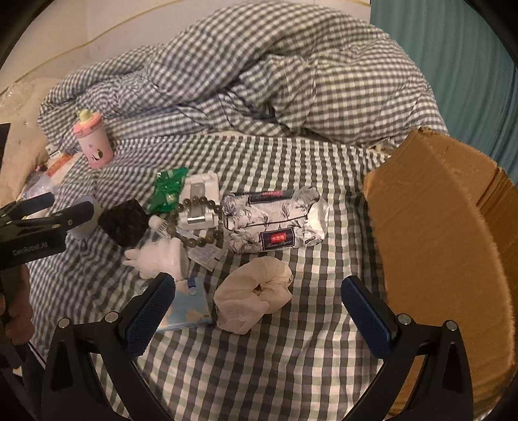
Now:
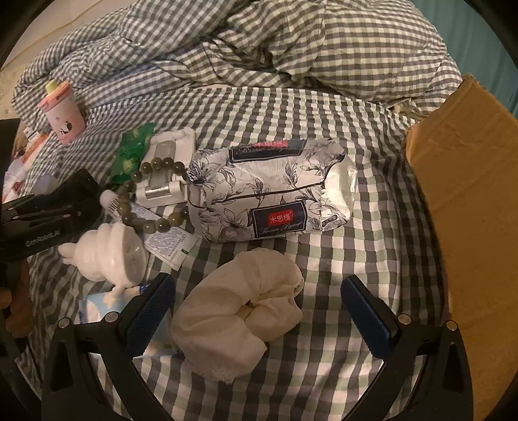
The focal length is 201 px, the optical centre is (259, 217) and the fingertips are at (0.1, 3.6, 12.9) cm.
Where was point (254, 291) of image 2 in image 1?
[262, 279]
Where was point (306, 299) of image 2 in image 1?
[295, 289]
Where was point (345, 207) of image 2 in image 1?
[321, 231]
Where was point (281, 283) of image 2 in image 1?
[279, 276]
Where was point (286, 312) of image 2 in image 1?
[282, 292]
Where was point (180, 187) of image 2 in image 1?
[212, 217]
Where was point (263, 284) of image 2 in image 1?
[268, 275]
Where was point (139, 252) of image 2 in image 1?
[185, 259]
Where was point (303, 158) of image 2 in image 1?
[293, 200]
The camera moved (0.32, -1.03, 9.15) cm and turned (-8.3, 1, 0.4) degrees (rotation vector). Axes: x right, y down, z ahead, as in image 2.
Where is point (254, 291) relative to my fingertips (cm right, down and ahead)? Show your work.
Match in image 1: (262, 279)
Lens distortion: small
With the camera's turn undone = (262, 279) rotated by (8.3, -1, -0.4) degrees = (259, 248)
Parallax in y = 248 - 291 = -43 px
Pixels from centre = 248 - 217 = 31 px
Depth = (focal length * move down - pixels from centre * move ahead) / parallax = (201 * (-1.03) - 31 * 9.15) / (-43) = (-207.03 - 283.65) / (-43) = -490.68 / (-43) = 11.4 cm
Right of the camera ≈ -0.3 cm
Down from the camera ≈ 4.4 cm
From the fingertips = (right, down, depth) - fingertips = (-0.3, 4.4, 11.4) - (0.1, 3.6, 12.9) = (-0.4, 0.8, -1.5) cm
If I closed now, would that point be between the fingertips? yes
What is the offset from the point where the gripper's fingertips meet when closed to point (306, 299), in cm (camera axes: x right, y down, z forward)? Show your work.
Match in image 1: (295, 289)
Lens distortion: small
With the camera's turn undone = (295, 289) rotated by (8.3, -1, -0.4) degrees = (290, 257)
Parallax in y = 257 - 299 = -42 px
Pixels from centre = 257 - 217 = 40 px
Depth = (focal length * move down - pixels from centre * move ahead) / parallax = (201 * (-1.03) - 40 * 9.15) / (-42) = (-207.03 - 366) / (-42) = -573.03 / (-42) = 13.6 cm
Right of the camera ≈ 3.5 cm
Down from the camera ≈ 6.0 cm
From the fingertips = (right, down, depth) - fingertips = (3.5, 6.0, 13.6) - (0.1, 3.6, 12.9) = (3.4, 2.4, 0.7) cm
If I closed now, would that point be between the fingertips? no
